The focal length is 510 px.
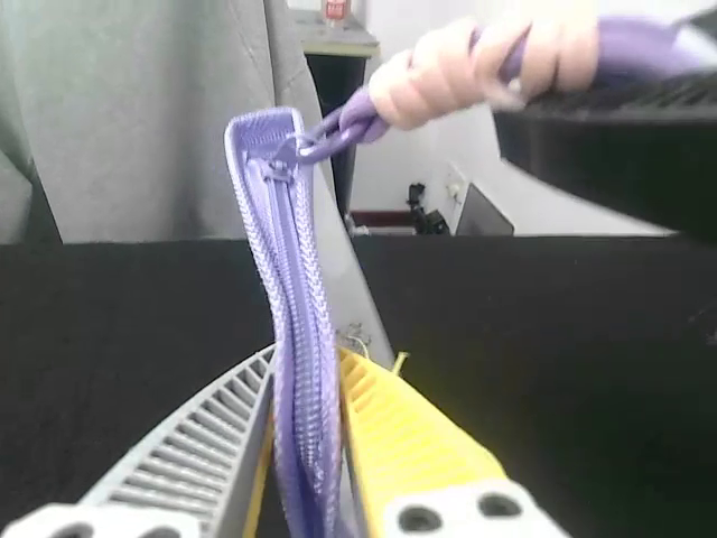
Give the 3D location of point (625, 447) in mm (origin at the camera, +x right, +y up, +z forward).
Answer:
(186, -123, 338)

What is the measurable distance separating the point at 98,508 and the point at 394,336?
13.93 inches

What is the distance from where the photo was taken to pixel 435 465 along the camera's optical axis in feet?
0.288

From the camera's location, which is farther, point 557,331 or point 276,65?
point 276,65

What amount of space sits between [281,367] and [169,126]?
521 mm

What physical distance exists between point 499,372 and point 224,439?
0.331 m

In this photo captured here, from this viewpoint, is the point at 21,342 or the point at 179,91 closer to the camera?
the point at 21,342

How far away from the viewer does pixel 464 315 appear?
449 mm

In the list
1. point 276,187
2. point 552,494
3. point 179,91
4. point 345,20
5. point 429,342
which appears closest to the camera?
point 276,187

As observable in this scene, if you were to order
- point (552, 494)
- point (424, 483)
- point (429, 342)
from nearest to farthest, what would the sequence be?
point (424, 483) < point (552, 494) < point (429, 342)

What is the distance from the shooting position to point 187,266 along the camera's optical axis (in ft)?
1.582

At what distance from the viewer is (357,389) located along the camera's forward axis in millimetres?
112

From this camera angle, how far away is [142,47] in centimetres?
53.5

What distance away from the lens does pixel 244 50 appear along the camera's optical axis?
576 mm

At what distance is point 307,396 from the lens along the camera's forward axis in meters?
0.111

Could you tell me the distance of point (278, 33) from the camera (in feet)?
1.936

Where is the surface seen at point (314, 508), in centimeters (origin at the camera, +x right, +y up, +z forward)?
(-0.6, -5.2, 10.7)

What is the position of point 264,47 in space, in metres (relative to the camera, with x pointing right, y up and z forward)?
(-0.092, 0.245, 0.583)

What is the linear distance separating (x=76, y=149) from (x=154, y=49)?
0.138 m

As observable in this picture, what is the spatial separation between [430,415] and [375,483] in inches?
0.75

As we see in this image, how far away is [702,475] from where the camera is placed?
0.323 m

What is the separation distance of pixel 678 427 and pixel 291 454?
35.7 cm
